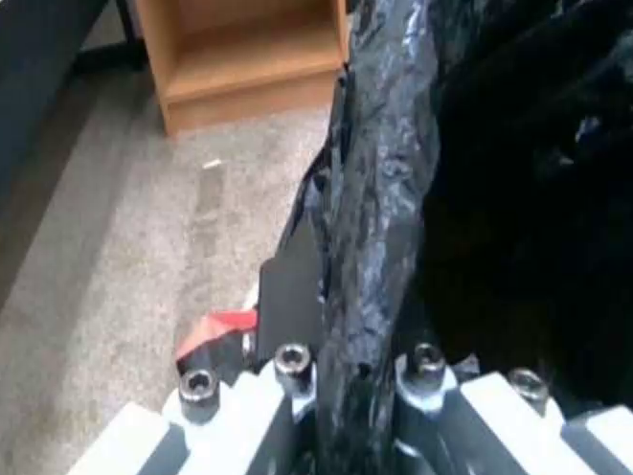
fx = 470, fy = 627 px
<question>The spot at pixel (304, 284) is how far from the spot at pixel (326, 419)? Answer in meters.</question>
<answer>Around 0.035 meters.</answer>
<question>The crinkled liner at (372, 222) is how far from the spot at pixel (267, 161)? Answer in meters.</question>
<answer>Around 0.818 meters.</answer>
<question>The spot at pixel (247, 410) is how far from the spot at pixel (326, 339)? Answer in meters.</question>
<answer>Around 0.019 meters.</answer>
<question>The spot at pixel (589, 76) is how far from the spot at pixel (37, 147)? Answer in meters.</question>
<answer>Around 1.134 meters.</answer>
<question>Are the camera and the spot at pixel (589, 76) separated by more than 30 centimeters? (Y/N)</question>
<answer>N.</answer>
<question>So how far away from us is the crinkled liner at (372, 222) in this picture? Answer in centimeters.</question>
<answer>8.8 centimeters or so.</answer>
